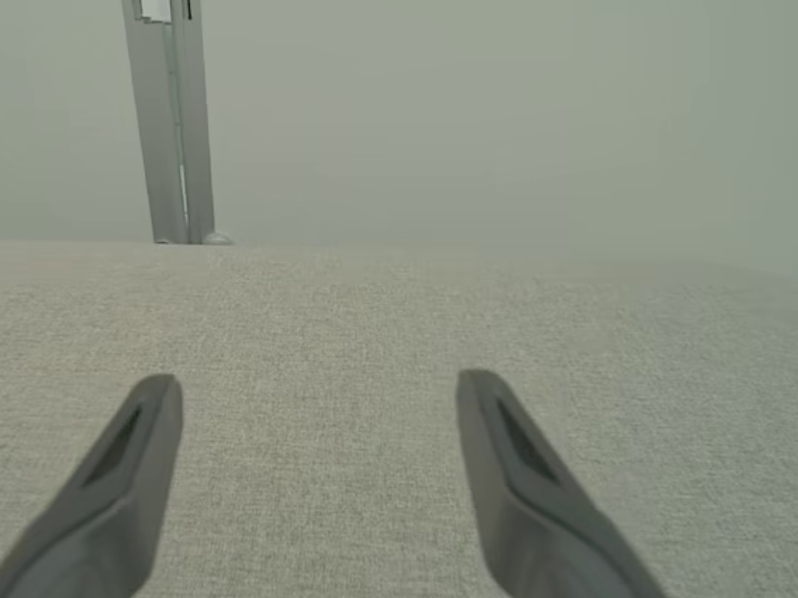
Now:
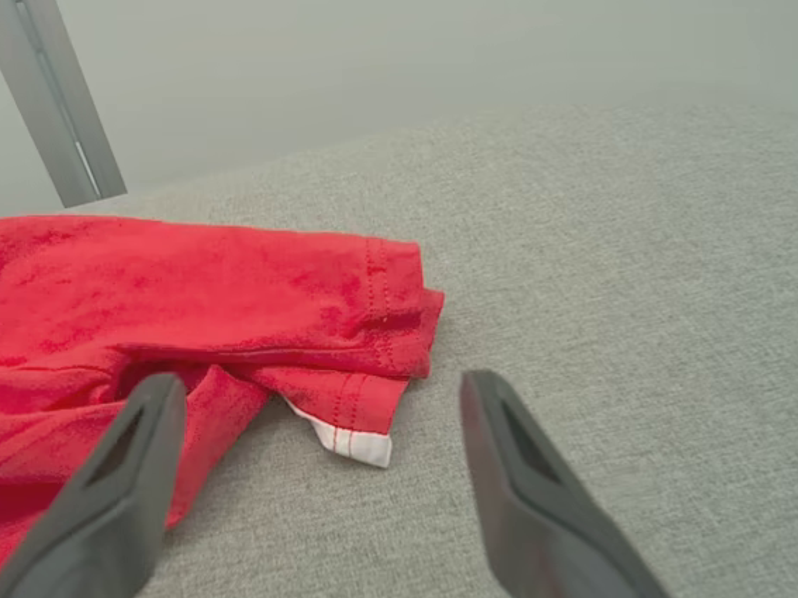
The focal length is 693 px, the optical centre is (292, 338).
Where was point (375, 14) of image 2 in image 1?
[494, 132]
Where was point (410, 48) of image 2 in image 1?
[518, 171]
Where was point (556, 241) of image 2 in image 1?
[653, 424]
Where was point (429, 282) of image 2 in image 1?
hidden
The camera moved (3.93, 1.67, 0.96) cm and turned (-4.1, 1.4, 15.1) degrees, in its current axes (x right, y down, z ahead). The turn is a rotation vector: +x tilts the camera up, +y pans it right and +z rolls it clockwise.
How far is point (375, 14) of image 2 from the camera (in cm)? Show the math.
Same point in image 1: (494, 132)
Lens distortion: small
Corrected for the turn = (494, 132) rotated by (4.1, -1.4, -15.1) degrees = (413, 34)
Parallax in x = 413 − 375 = 38 px
Pixels from centre = 413 − 292 = 121 px
Depth = (focal length × move right − pixels from centre × move ahead) ÷ parallax = (693 × 3.93 − 121 × 0.96) ÷ 38 = (2723.49 − 116.16) ÷ 38 = 2607.33 ÷ 38 = 68.6 cm
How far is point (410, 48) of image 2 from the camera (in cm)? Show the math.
Same point in image 1: (518, 171)
Lens distortion: small
Corrected for the turn = (518, 171) rotated by (4.1, -1.4, -15.1) degrees = (446, 67)
Parallax in x = 446 − 410 = 36 px
Pixels from centre = 446 − 292 = 154 px
Depth = (focal length × move right − pixels from centre × move ahead) ÷ parallax = (693 × 3.93 − 154 × 0.96) ÷ 36 = (2723.49 − 147.84) ÷ 36 = 2575.65 ÷ 36 = 71.5 cm
